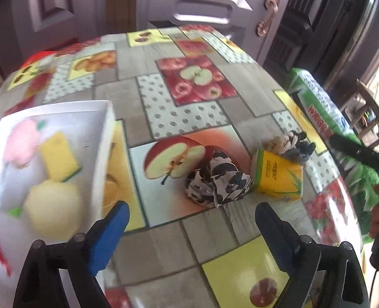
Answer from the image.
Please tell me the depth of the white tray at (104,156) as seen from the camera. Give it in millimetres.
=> 172 mm
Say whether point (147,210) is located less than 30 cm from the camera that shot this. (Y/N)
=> Y
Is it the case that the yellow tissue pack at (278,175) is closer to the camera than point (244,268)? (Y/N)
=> N
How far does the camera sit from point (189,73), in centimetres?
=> 30.9 cm
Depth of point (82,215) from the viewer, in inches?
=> 5.1 in
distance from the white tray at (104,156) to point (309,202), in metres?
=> 0.287 m
